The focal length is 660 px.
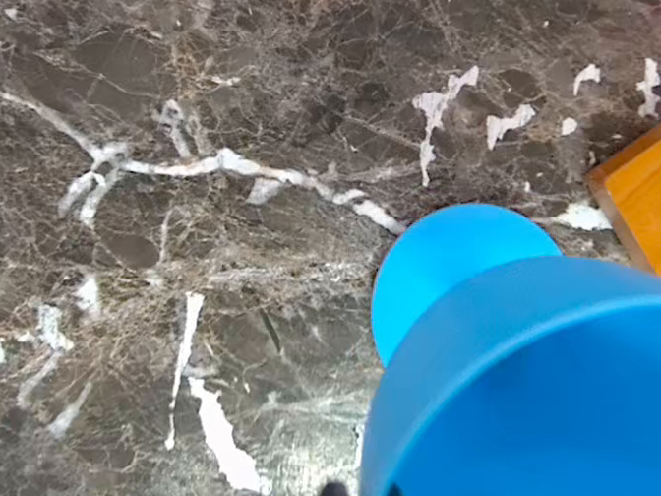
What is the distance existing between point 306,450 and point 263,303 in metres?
0.055

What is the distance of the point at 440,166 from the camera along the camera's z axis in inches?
9.71

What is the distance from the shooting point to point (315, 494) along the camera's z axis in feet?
0.878

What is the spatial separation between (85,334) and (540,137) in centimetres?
18.4

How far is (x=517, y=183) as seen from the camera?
0.248 m

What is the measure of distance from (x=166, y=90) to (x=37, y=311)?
9.1 cm

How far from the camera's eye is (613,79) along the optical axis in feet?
0.791

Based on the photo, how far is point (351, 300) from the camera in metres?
0.255

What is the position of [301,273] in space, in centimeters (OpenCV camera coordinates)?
(-1.1, 0.7, 25.4)

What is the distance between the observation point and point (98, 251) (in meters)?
0.252

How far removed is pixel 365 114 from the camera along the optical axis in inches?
9.59

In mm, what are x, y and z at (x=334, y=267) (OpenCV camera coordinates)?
(2, 5, 253)

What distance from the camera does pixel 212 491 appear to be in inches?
10.52

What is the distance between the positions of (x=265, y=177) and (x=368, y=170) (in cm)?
3.9

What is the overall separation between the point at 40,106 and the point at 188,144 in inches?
2.18

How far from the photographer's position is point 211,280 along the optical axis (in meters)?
0.254

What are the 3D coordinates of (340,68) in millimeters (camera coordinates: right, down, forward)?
(4, -63, 241)

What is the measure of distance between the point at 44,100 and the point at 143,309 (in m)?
0.081
